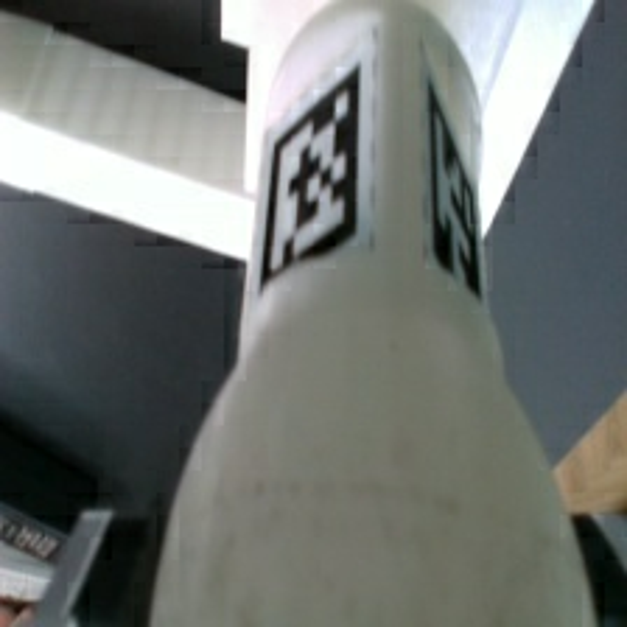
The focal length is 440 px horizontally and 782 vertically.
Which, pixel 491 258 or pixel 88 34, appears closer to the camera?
pixel 88 34

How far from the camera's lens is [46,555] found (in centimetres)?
36.9

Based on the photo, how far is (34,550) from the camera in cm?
36.4

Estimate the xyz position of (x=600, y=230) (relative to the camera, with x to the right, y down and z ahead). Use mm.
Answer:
(135, -21, 213)

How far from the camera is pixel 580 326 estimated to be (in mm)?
247

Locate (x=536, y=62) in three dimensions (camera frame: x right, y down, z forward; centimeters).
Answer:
(6.6, -4.2, 13.4)

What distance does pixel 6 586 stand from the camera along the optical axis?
15.99 inches

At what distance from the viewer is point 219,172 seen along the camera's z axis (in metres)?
0.17

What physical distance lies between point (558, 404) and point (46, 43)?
29.9 cm

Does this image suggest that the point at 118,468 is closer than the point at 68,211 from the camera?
No

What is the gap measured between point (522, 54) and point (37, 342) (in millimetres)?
288

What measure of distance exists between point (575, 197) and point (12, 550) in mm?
442

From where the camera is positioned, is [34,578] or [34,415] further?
[34,578]

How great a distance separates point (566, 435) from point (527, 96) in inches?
8.33

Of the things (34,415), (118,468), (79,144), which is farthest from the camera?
(118,468)

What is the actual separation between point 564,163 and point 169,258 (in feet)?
0.64

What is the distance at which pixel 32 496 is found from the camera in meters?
0.34

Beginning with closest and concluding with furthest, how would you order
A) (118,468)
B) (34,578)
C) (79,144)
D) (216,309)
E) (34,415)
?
1. (79,144)
2. (216,309)
3. (34,415)
4. (118,468)
5. (34,578)

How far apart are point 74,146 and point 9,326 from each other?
15.6 centimetres

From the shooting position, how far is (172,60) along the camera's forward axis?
0.18 m

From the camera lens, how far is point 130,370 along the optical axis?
292mm

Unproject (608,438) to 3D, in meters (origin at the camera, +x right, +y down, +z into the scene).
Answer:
(1.205, 0.302, 1.836)

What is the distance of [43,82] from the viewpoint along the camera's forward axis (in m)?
0.17
